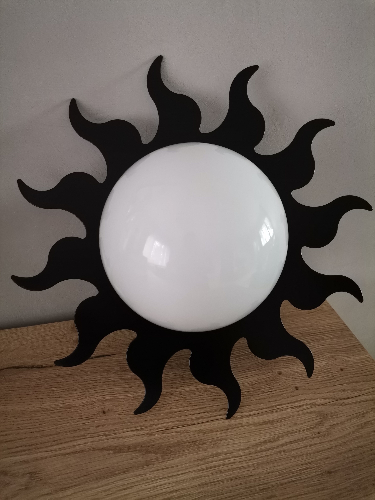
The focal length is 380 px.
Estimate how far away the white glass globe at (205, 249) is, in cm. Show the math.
Edges: (99, 237), (288, 237)
Real size ~ 24.0 cm
Size in pixels = 288 - 99 = 189 px
Distance = focal length * real size / size in pixels = 380 * 24.0 / 189 = 48.3 cm
